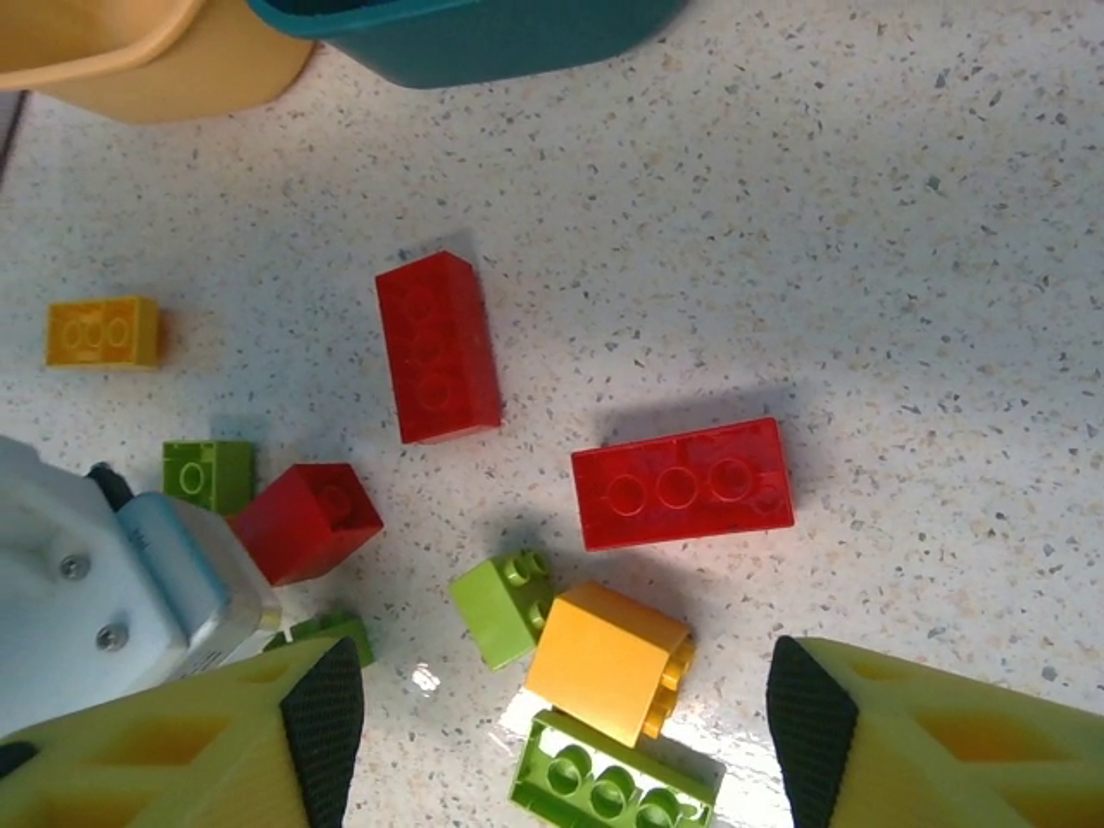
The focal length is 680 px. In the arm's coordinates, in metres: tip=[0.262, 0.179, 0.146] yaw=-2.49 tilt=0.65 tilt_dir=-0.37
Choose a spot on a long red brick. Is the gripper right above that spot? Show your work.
Long red brick: pixel (682, 489)
Where the gripper would land: (719, 559)
Offset right in the image ≈ -0.006 m
Offset up in the image ≈ 0.023 m
Image right, in the arm's axes = (cos(yaw), sin(yaw)) = (cos(-2.49), sin(-2.49)) = (-0.795, -0.606)
Image up, in the arm's axes = (-sin(yaw), cos(yaw)) = (0.606, -0.795)
Move = offset right · image right + offset up · image up = -0.006 · (-0.795, -0.606) + 0.023 · (0.606, -0.795) = (0.019, -0.015) m
New position = tip + move = (0.262, 0.179) + (0.019, -0.015) = (0.281, 0.164) m
Length of the move = √(0.019² + (-0.015)²) = 0.024 m
Lined up (within 0.02 m)? 0.024 ≥ 0.02, so no
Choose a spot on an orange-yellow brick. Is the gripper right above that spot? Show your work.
Orange-yellow brick: pixel (604, 663)
Where the gripper would land: (719, 559)
Offset right in the image ≈ -0.029 m
Offset up in the image ≈ -0.028 m
Image right, in the arm's axes = (cos(yaw), sin(yaw)) = (cos(-2.49), sin(-2.49)) = (-0.795, -0.606)
Image up, in the arm's axes = (-sin(yaw), cos(yaw)) = (0.606, -0.795)
Move = offset right · image right + offset up · image up = -0.029 · (-0.795, -0.606) + (-0.028) · (0.606, -0.795) = (0.006, 0.040) m
New position = tip + move = (0.262, 0.179) + (0.006, 0.040) = (0.268, 0.219) m
Length of the move = √(0.006² + 0.040²) = 0.040 m
Lined up (within 0.02 m)? 0.040 ≥ 0.02, so no
